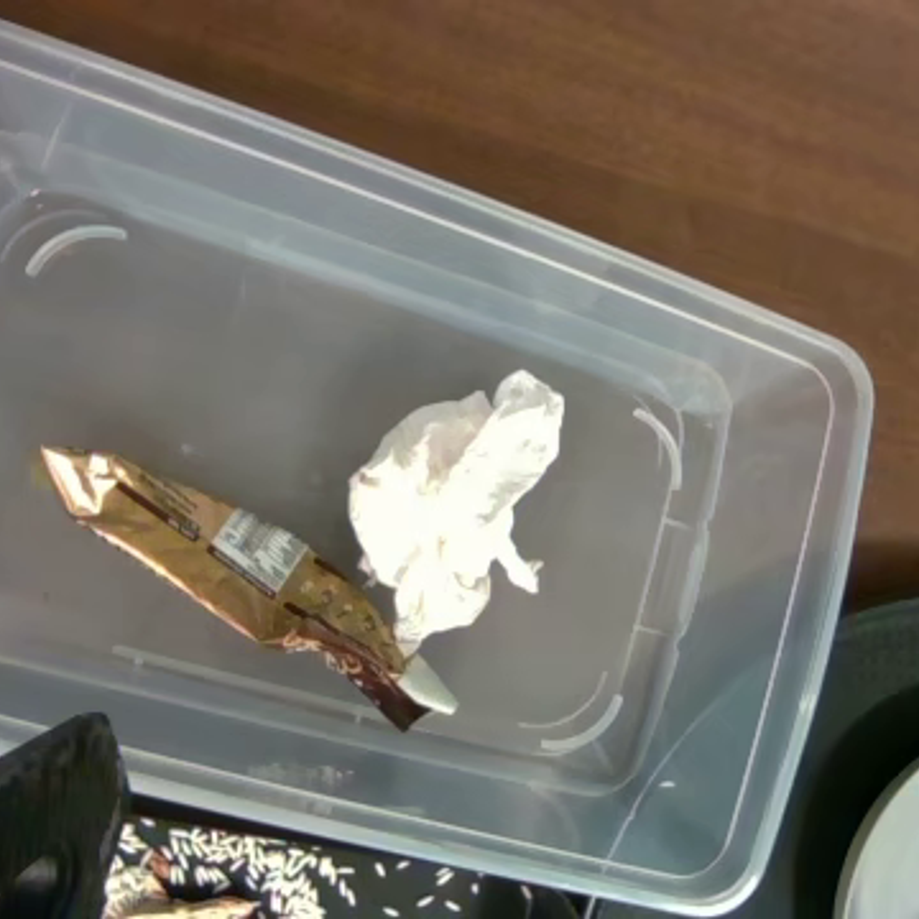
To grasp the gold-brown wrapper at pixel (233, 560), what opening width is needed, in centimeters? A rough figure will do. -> The gold-brown wrapper at pixel (233, 560) is approximately 4 cm in width.
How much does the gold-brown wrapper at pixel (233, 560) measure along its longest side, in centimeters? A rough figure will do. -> A ruler laid along the gold-brown wrapper at pixel (233, 560) would read about 16 cm.
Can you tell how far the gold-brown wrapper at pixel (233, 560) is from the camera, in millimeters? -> The camera sees the gold-brown wrapper at pixel (233, 560) at a depth of 298 mm.
